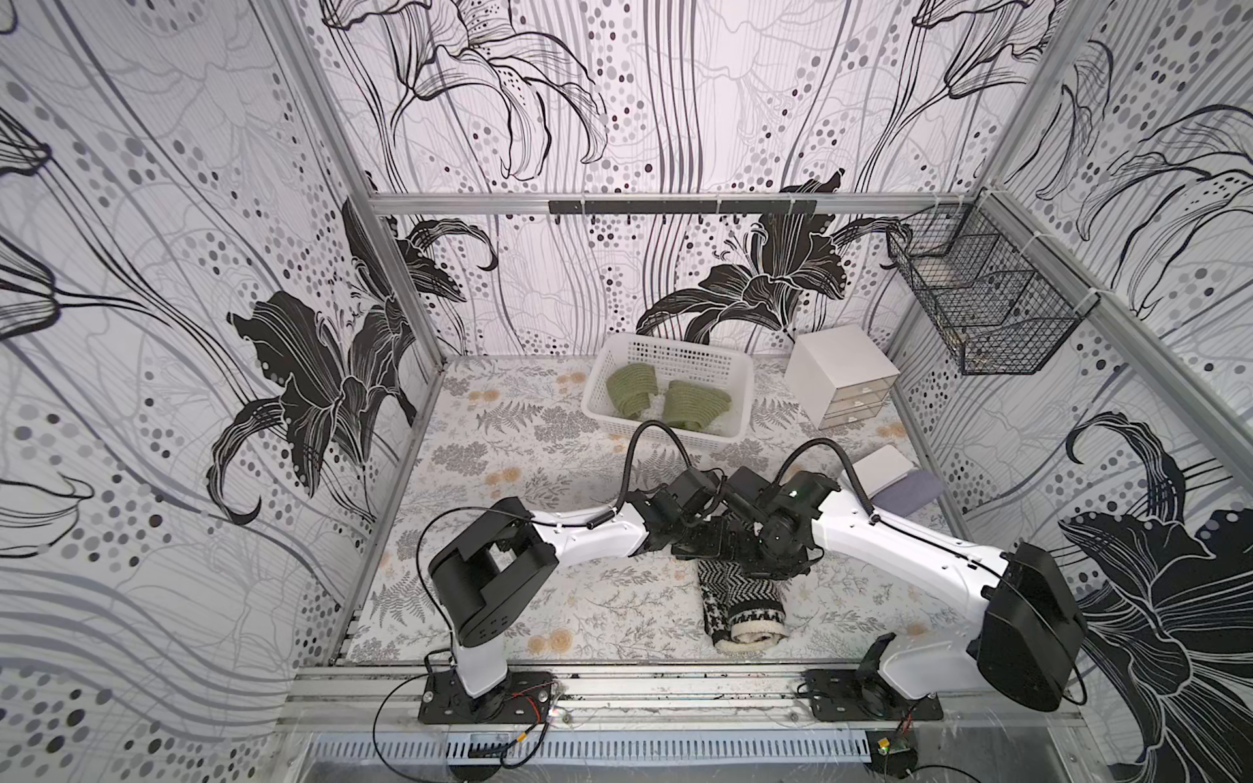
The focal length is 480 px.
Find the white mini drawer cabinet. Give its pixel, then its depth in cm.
(839, 376), 99.9 cm
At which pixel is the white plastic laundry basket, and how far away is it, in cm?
(705, 391), 105.3 cm
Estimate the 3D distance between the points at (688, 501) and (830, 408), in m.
0.503
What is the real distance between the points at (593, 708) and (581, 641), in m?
0.100
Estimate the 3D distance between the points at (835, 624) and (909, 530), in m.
0.413
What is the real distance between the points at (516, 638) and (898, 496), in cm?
77.3
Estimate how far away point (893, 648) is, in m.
0.646
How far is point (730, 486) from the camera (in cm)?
67.2
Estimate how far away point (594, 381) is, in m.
1.061
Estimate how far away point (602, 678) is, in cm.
77.6
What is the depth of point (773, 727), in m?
0.729
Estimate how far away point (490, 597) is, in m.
0.462
